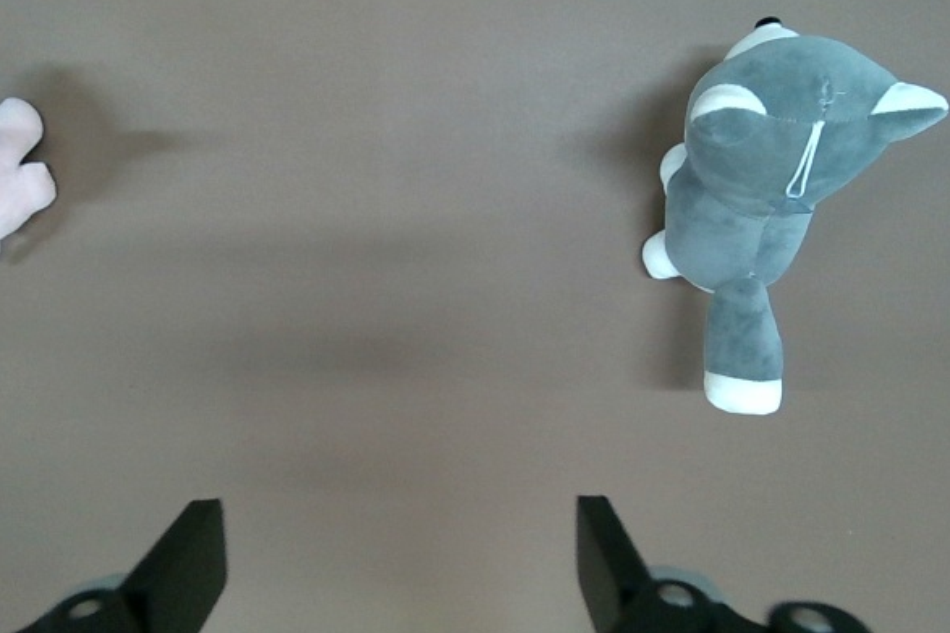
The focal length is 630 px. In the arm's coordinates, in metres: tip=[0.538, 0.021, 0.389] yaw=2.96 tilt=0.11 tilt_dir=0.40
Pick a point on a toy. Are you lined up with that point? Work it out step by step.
Toy: at (797, 110)
Spot straight below the gripper: (466, 272)
Offset right in the picture ~ 0.199 m
Offset up in the picture ~ 0.119 m
Picture right, in the arm's axes = (cos(yaw), sin(yaw)) = (cos(2.96), sin(2.96)) = (-0.984, 0.181)
Picture up, in the arm's axes = (-sin(yaw), cos(yaw)) = (-0.181, -0.984)
Move = offset right * picture right + offset up * picture up = 0.199 * (-0.984, 0.181) + 0.119 * (-0.181, -0.984) = (-0.217, -0.081) m
New position = tip + move = (0.538, 0.021) + (-0.217, -0.081) = (0.321, -0.060) m
Distance to move = sqrt((-0.217)**2 + (-0.081)**2) = 0.232 m
Lined up (within 0.02 m)? 0.232 >= 0.02, so no
